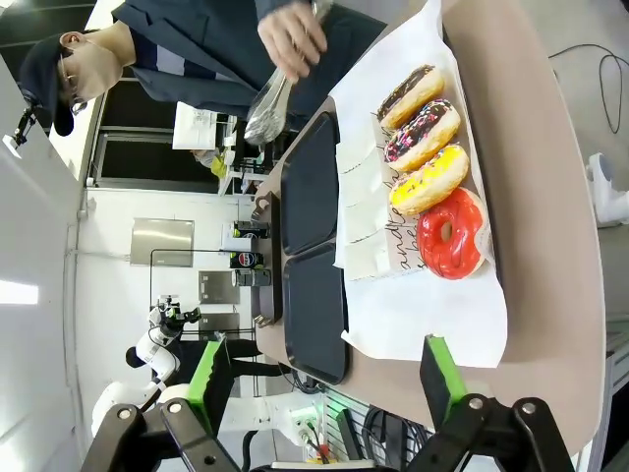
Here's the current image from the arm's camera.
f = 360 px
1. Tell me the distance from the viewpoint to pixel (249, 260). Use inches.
That's 43.7in.
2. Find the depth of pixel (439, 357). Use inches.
That's 4.4in.
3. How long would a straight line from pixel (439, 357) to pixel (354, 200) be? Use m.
Roughly 0.419m in a straight line.
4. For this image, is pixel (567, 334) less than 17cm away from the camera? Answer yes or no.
no
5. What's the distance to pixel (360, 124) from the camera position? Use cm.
Somewhere near 53.3cm.
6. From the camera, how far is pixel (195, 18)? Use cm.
Approximately 60.7cm.
